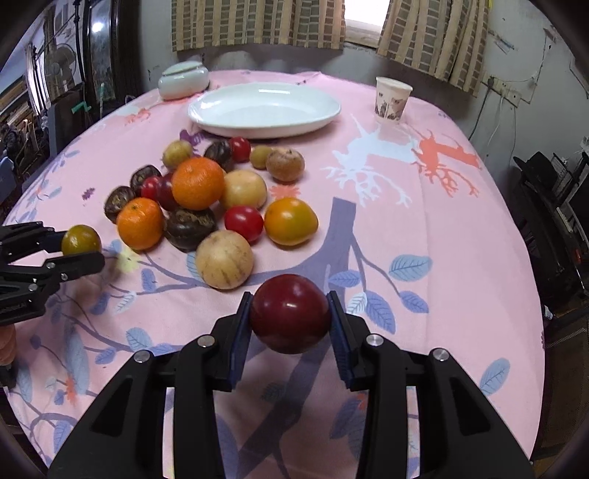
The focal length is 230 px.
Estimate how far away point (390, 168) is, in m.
0.260
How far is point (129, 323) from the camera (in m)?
0.132
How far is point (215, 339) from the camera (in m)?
0.075
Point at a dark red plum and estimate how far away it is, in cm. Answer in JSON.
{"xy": [291, 313], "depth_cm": 9.1}
